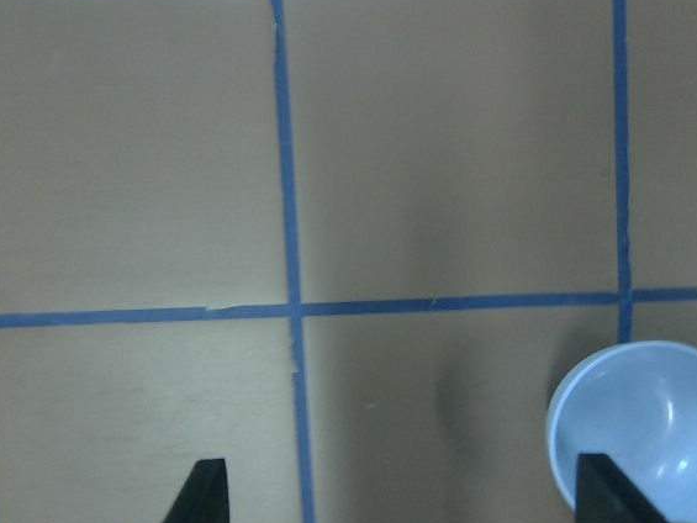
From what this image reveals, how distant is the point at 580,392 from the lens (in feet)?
1.355

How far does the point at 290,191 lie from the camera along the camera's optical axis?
16.21 inches

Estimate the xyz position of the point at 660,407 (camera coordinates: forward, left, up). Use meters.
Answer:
(0.416, -0.229, -0.107)

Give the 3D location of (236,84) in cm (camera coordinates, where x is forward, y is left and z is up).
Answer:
(40.8, 8.0, 12.6)

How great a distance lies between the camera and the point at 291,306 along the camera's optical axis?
416 millimetres

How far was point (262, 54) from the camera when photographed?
0.407 meters

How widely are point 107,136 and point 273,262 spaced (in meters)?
0.147

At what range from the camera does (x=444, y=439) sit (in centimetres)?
42.1

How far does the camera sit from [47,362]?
0.418 metres

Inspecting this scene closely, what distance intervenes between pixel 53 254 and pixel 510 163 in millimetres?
335

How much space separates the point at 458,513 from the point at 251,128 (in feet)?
1.053

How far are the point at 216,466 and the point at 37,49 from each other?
382 millimetres

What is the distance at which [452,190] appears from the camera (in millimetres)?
412

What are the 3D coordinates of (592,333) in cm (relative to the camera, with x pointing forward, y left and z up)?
(41.9, -18.0, -5.3)

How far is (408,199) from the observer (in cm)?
41.2

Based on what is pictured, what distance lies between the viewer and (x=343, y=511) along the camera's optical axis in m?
0.424

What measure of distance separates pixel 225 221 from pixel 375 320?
0.427ft

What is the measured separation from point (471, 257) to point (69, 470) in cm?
33.4
